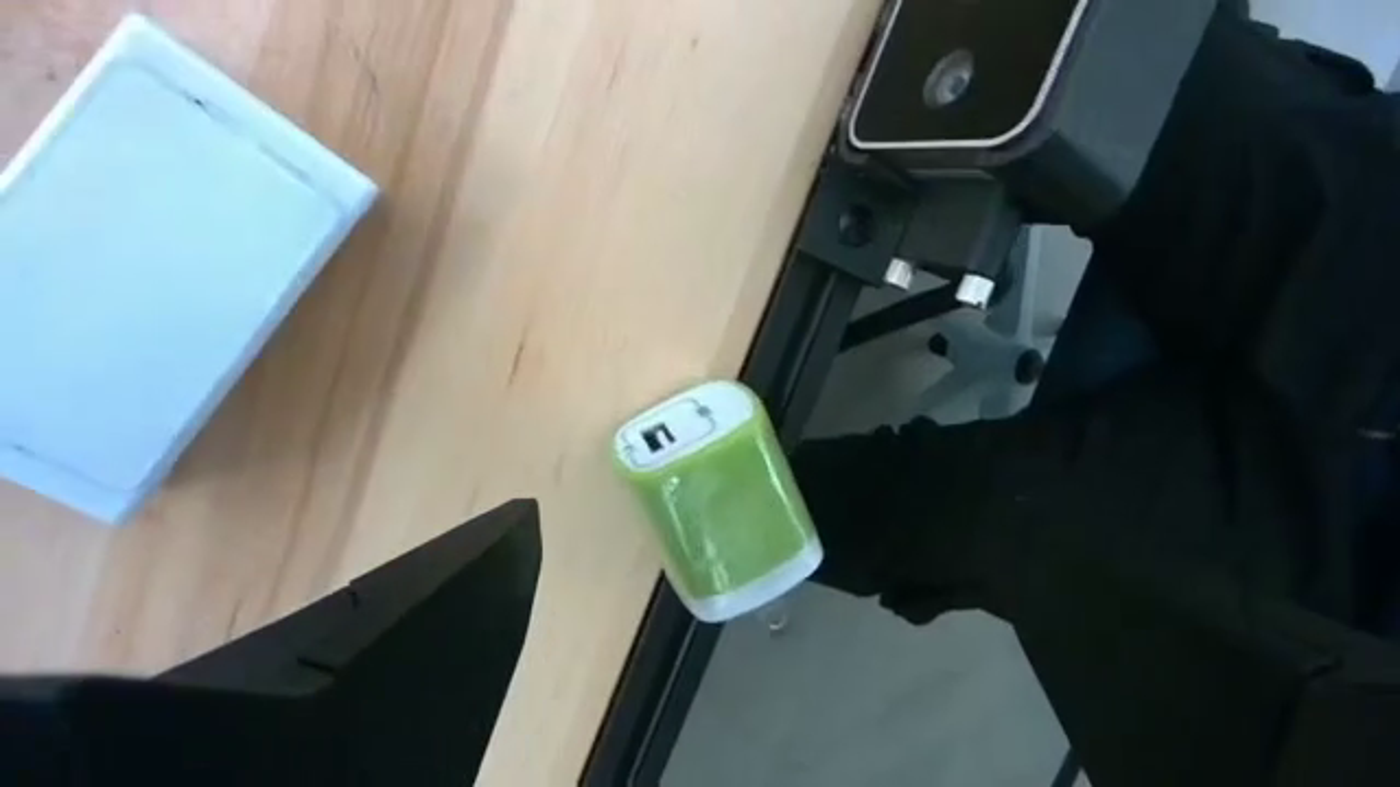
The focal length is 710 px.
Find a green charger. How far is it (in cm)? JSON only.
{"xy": [716, 497], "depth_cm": 12.2}
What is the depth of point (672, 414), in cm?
13.1
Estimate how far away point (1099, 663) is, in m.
0.083
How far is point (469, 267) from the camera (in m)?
0.120
